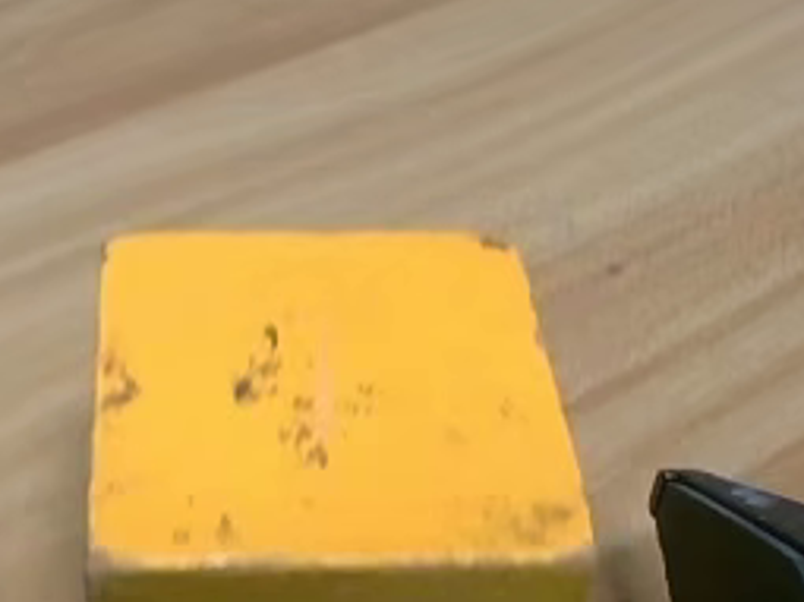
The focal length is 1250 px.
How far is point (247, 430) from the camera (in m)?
0.10
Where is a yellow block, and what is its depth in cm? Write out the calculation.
Location: (342, 524)
Edge pixels: (89, 502), (584, 502)
Span in the image = 584 - 89 = 495 px
Physical span ≈ 3.7 cm
Distance from the camera = focal length × physical span / span in the image = 1250 × 3.7 / 495 = 9.3 cm
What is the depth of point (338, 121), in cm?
19.0
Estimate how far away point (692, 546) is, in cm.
11.6
